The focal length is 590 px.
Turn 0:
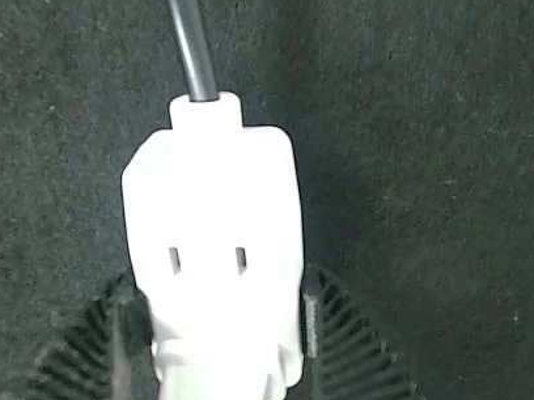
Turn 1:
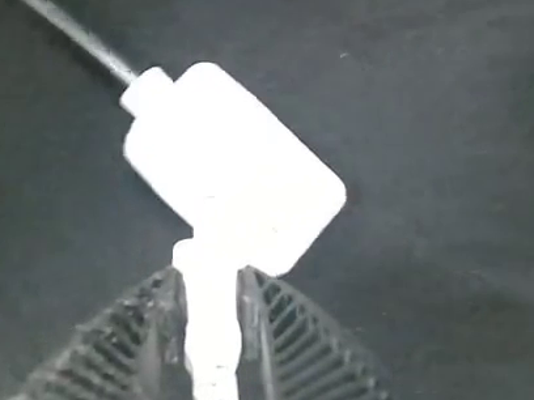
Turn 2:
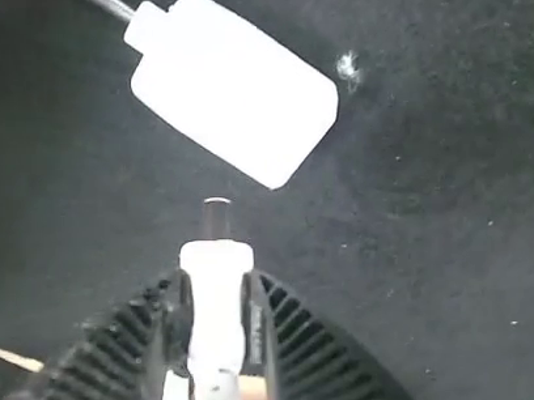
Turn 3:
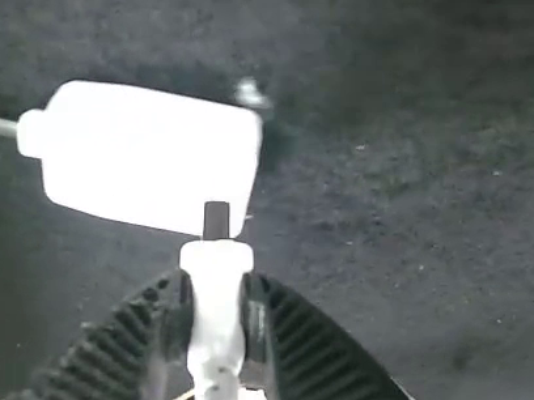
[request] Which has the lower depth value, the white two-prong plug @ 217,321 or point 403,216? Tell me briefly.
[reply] The white two-prong plug @ 217,321, by the look of it.
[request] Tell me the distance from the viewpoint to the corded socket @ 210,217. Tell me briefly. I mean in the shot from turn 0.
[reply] About 109 mm from the camera.
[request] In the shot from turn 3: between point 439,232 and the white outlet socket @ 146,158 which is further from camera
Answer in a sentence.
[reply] That would be point 439,232.
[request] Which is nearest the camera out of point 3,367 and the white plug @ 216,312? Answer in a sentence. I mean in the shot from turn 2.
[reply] The white plug @ 216,312 is closer to the camera.
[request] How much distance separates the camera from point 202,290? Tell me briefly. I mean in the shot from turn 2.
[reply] Somewhere near 127 mm.
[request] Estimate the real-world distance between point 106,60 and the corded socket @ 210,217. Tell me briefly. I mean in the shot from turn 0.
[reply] About 45 mm, straight-line.
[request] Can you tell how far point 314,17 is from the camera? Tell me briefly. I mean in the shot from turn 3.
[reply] Close to 131 mm.
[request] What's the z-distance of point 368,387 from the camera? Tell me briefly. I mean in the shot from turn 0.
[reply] Somewhere near 96 mm.
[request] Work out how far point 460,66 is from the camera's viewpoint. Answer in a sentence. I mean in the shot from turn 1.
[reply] The camera is 161 mm from point 460,66.
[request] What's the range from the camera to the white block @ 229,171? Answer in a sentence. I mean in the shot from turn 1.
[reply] The camera is 142 mm from the white block @ 229,171.
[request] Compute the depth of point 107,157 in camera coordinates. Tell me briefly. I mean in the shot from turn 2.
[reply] 183 mm or so.
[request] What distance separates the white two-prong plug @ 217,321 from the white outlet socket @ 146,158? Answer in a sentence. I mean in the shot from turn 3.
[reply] I get 41 mm.
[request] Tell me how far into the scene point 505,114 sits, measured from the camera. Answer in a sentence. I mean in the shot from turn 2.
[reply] The depth is 170 mm.
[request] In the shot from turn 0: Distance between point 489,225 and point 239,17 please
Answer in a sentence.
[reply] That's roughly 79 mm.
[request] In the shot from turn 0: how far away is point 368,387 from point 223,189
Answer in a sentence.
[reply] I get 42 mm.
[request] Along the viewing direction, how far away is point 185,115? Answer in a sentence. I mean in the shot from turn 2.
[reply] I'd estimate 155 mm.
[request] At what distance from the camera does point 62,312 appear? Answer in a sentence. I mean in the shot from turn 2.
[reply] I'd say 223 mm.
